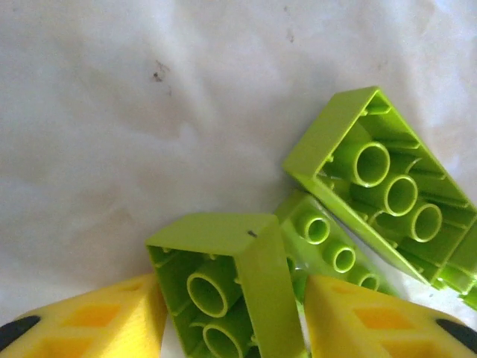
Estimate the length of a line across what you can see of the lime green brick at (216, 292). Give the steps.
True size ≈ 3.5 cm
Edges: (166, 303), (289, 277)
Size in the image = √((289 − 166)² + (303 − 277)²) = 126 px
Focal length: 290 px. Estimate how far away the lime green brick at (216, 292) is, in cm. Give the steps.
Distance = focal length × true size ÷ size in the image = 290 × 3.5 ÷ 126 = 8.1 cm
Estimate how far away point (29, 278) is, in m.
0.082
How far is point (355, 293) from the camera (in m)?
0.076
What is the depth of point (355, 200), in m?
0.100
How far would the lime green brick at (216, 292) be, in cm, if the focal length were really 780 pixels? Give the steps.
Distance = focal length × true size ÷ size in the image = 780 × 3.5 ÷ 126 = 21.7 cm
